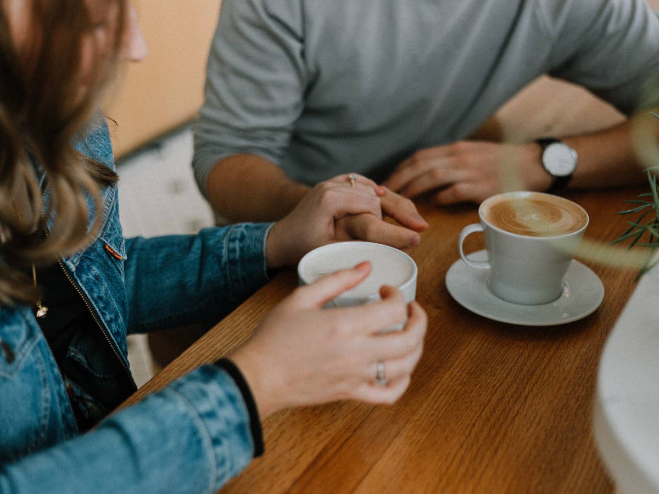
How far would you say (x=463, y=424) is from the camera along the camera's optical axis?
0.54 m

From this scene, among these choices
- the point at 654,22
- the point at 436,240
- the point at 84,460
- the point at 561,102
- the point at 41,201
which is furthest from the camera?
the point at 561,102

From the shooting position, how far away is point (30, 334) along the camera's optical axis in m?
0.57

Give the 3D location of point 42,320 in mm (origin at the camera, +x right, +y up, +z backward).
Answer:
(-368, -94, -725)

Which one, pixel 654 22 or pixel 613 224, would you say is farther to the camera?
pixel 654 22

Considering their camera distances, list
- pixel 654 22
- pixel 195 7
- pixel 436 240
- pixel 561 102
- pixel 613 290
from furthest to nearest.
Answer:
1. pixel 195 7
2. pixel 561 102
3. pixel 654 22
4. pixel 436 240
5. pixel 613 290

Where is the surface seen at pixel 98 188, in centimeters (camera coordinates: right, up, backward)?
(-29, 7, -70)

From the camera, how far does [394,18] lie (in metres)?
1.16

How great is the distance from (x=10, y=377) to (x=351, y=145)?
93 cm

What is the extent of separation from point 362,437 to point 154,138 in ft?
10.7

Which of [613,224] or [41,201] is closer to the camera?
[41,201]

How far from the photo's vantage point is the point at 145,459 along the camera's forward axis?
0.44 metres

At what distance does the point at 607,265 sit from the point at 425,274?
0.81 ft

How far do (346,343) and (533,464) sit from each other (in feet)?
0.64

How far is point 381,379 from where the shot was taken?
513 millimetres

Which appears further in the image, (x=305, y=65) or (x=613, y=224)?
(x=305, y=65)

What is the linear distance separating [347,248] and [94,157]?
1.28 ft

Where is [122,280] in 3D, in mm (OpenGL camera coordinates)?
(-299, -48, -817)

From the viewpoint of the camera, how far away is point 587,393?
57 cm

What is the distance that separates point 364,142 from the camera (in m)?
1.31

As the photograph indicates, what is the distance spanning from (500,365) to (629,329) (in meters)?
0.18

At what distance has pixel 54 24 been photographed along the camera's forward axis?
48cm

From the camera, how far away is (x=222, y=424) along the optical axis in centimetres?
47
